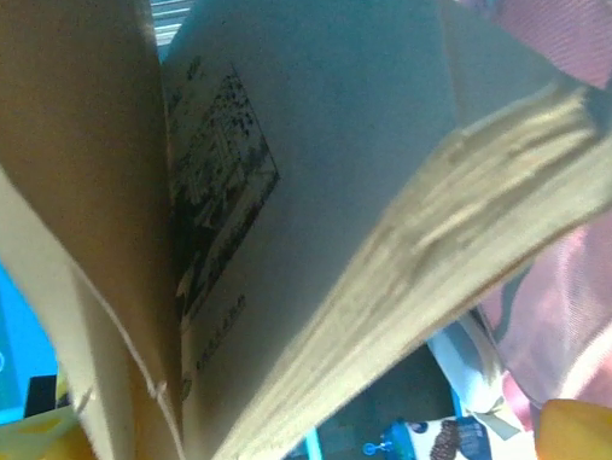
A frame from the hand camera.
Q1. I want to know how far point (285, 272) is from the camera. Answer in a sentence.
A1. The image puts point (285, 272) at a depth of 0.072 metres.

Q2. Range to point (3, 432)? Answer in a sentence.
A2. From the lens, point (3, 432) is about 0.076 metres away.

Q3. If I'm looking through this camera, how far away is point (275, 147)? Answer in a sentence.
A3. From the viewpoint of this photo, point (275, 147) is 0.087 metres away.

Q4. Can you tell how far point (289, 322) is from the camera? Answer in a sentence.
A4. The distance between the lens and point (289, 322) is 0.067 metres.

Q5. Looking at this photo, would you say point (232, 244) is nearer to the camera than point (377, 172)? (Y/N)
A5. N

